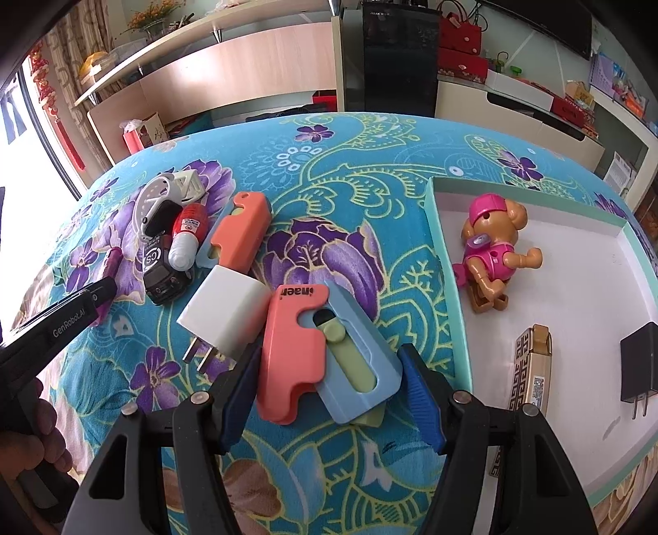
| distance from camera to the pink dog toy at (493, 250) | 12.1 centimetres |
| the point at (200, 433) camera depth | 5.7 centimetres |
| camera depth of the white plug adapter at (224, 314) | 11.7 centimetres |
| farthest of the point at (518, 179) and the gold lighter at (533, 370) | the point at (518, 179) |
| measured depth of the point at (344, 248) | 16.5 centimetres |
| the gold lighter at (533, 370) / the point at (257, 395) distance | 13.1 centimetres |
